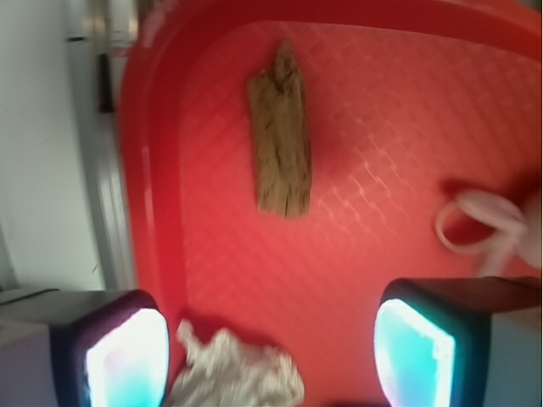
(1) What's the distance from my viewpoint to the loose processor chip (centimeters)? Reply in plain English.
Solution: I can't tell, because I don't see any loose processor chip.
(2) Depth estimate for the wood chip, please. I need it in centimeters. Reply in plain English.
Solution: Estimated at 11.2 centimetres.
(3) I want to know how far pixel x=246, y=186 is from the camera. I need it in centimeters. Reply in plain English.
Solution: Pixel x=246, y=186 sits about 12.9 centimetres away.
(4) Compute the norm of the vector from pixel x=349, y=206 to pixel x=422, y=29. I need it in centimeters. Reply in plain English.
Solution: 8.0 centimetres or so.
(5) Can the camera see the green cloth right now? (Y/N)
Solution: N
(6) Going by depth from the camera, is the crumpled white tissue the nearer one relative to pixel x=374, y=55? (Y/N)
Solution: N
